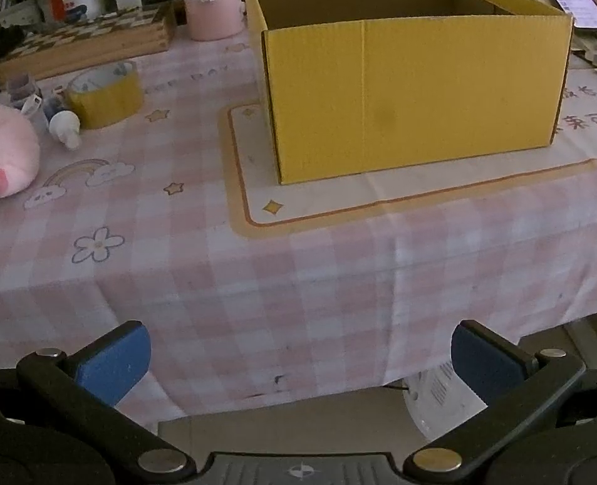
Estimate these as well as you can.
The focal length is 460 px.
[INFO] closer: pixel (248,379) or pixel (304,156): pixel (304,156)
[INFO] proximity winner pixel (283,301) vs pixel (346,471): pixel (346,471)
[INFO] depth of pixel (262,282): 12.0 inches
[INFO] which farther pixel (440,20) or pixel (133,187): pixel (133,187)
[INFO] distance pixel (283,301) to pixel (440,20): 8.5 inches
